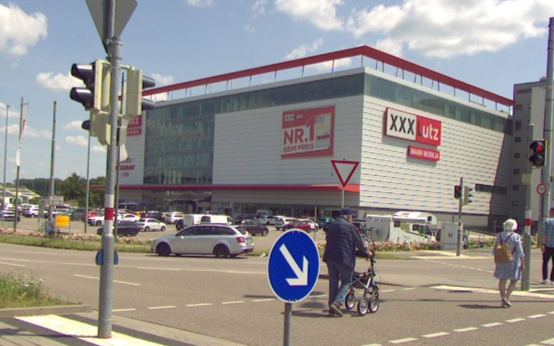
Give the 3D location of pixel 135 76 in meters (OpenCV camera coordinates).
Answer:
(-1.74, -1.14, 7.32)

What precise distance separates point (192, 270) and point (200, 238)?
8.25 meters

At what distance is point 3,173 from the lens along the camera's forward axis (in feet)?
220

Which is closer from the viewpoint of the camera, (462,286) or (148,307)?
(148,307)

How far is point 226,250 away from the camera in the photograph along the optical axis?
25118mm

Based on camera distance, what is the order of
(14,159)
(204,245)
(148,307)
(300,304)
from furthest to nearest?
1. (14,159)
2. (204,245)
3. (300,304)
4. (148,307)

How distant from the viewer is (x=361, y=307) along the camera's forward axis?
9.56 m

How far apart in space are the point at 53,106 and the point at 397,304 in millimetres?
38407

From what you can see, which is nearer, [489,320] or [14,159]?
[489,320]

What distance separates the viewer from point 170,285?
42.3ft

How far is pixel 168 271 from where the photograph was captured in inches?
650

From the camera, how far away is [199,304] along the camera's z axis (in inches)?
396

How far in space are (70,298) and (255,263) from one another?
1183cm

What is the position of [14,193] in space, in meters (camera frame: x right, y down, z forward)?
(-22.05, 1.60, 48.74)

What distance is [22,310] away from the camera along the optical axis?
827 centimetres

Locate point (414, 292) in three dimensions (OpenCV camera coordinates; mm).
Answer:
(2778, 2362, 12661)

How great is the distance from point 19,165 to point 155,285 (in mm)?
40979

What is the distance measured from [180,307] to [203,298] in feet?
3.92

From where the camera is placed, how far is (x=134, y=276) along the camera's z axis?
48.7ft

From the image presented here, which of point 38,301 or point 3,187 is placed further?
point 3,187

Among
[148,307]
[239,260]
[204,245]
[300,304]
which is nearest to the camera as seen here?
[148,307]

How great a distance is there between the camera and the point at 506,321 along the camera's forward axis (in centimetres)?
905

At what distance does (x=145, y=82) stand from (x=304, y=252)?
3.36m
